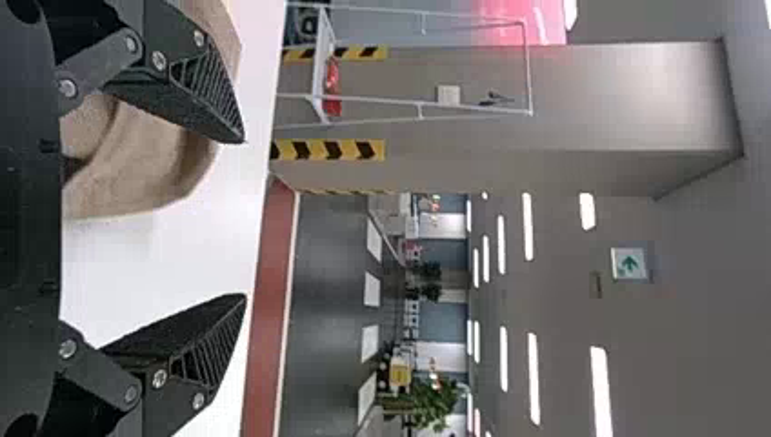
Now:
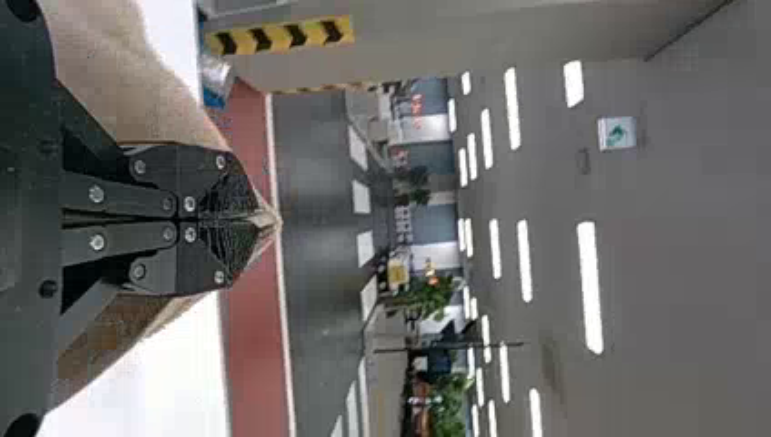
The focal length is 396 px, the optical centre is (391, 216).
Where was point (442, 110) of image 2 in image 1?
[460, 210]
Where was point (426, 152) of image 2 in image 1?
[440, 248]
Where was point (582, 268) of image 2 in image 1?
[594, 397]
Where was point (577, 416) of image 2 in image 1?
out of view
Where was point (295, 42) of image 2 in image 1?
[331, 156]
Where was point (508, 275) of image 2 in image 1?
[515, 390]
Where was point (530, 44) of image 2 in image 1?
[545, 177]
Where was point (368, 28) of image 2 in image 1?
[398, 151]
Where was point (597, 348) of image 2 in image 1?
out of view
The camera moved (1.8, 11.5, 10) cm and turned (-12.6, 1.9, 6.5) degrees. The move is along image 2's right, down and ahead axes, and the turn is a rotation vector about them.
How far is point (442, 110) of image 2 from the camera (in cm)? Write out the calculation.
Same point in image 1: (460, 210)
Lens distortion: small
Corrected for the turn = (460, 210) rotated by (12.6, -1.9, -6.5) degrees = (442, 114)
Parallax in y = 114 − 110 = 4 px, too small to triangulate
Depth by eye ≈ 1167.3 cm
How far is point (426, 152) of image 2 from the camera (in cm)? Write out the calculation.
Same point in image 1: (440, 248)
Lens distortion: small
Corrected for the turn = (440, 248) rotated by (12.6, -1.9, -6.5) degrees = (425, 156)
Parallax in y = 156 − 152 = 4 px, too small to triangulate
Depth by eye ≈ 1184.2 cm
